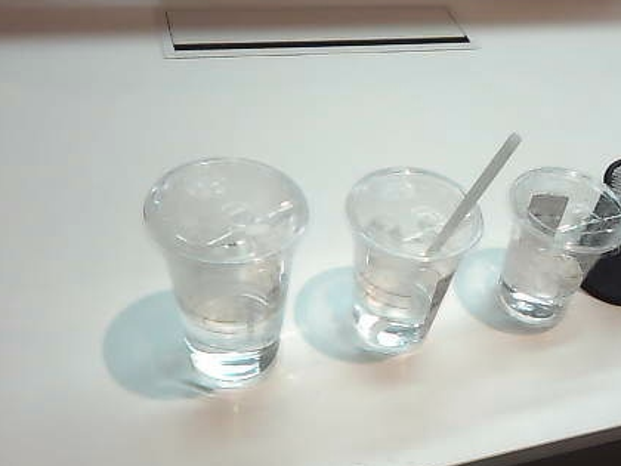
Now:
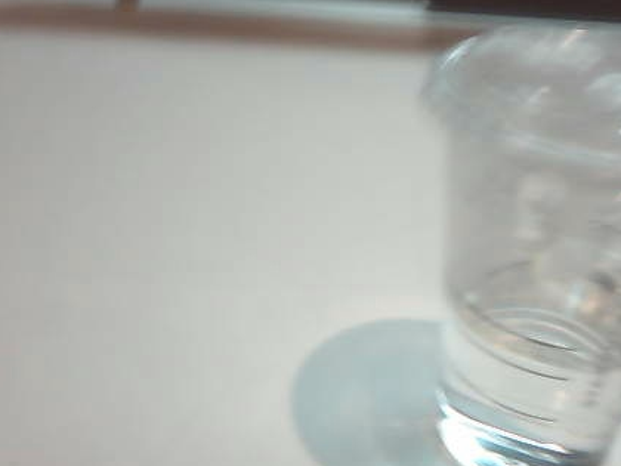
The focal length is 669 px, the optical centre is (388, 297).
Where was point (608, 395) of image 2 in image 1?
[257, 334]
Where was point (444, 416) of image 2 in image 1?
[191, 351]
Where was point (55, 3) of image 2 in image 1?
out of view
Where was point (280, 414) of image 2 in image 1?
[97, 365]
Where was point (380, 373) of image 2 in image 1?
[153, 328]
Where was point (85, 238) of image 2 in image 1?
out of view
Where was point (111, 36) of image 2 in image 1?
out of view
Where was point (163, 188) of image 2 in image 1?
out of view
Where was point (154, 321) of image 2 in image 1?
out of view
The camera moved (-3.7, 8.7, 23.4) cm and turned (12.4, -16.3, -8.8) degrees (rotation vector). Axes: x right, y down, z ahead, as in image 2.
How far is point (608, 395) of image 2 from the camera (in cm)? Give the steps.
Match in image 1: (257, 334)
Lens distortion: small
Without the rotation = (257, 334) rotated by (-12.4, 16.3, 8.8) degrees = (432, 476)
Parallax in x = 432 − 608 = -176 px
Pixels from centre = 432 − 388 = 44 px
Depth = (focal length × move right − pixels from centre × move ahead) / parallax = (669 × (-3.7) − 44 × 23.4) / (-176) = (-2475.3 − 1029.6) / (-176) = -3504.9 / (-176) = 19.9 cm
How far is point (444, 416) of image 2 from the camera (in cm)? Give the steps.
Match in image 1: (191, 351)
Lens distortion: small
Without the rotation = (191, 351) rotated by (-12.4, 16.3, 8.8) degrees = (366, 480)
Parallax in x = 366 − 444 = -78 px
Pixels from centre = 366 − 388 = -22 px
Depth = (focal length × move right − pixels from centre × move ahead) / parallax = (669 × (-3.7) − (-22) × 23.4) / (-78) = (-2475.3 − (-514.8)) / (-78) = -1960.5 / (-78) = 25.1 cm
